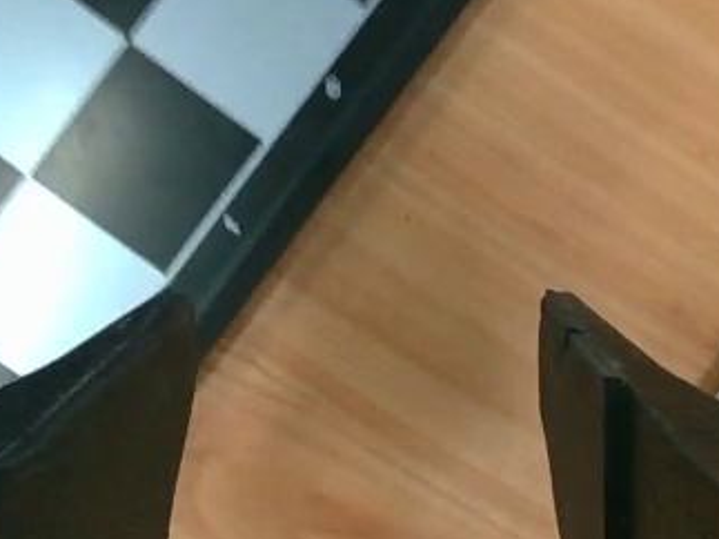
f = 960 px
Euclidean pixel column 660, row 426–pixel column 468, row 437 (centimetres): 12.1
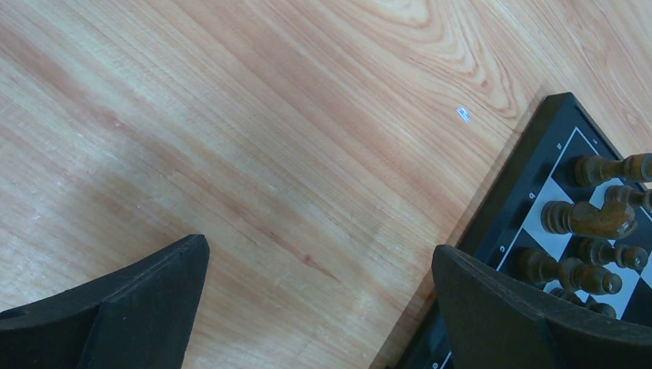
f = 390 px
Euclidean pixel column 265, row 179–pixel column 508, row 364 (centimetres): 10.9
